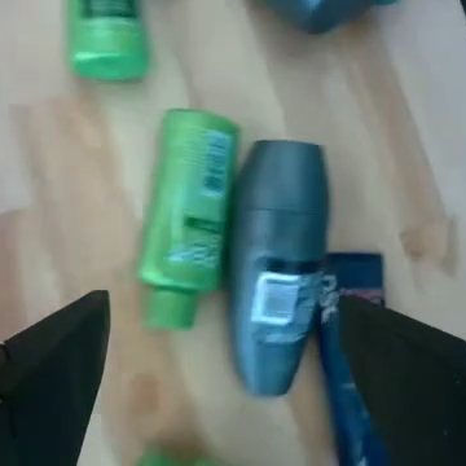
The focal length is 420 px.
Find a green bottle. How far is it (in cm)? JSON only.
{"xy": [181, 256], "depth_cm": 19.9}
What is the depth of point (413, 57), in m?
0.270
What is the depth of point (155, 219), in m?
0.202
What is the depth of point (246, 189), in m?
0.204
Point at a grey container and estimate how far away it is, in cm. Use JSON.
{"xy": [280, 196], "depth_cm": 19.6}
